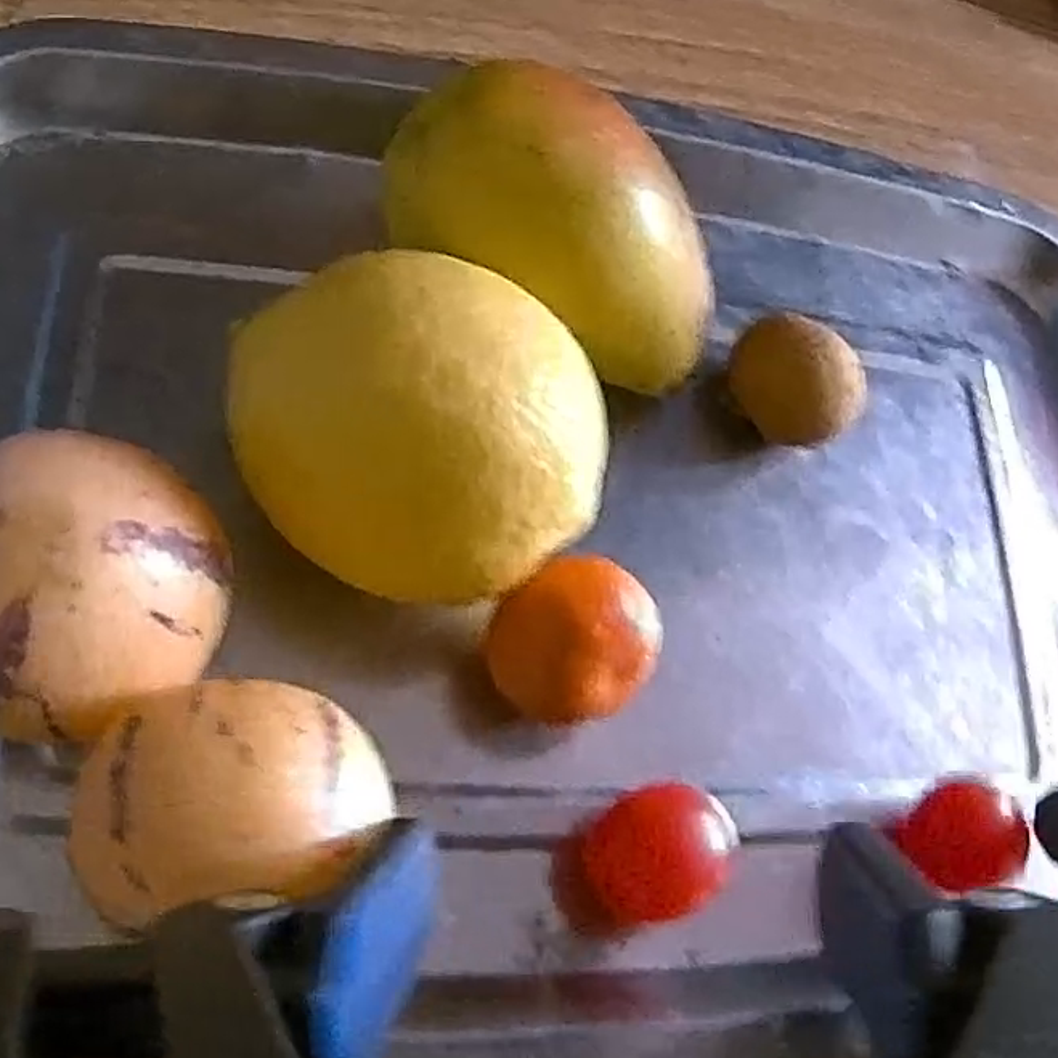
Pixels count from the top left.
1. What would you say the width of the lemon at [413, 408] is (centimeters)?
5.6 centimeters
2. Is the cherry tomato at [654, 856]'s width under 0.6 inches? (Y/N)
N
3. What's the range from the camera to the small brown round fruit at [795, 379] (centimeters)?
24.0 centimeters
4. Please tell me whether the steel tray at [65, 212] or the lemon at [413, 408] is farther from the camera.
The steel tray
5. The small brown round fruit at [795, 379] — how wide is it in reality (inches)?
1.1 inches
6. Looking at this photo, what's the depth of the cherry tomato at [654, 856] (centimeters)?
19.4 centimeters
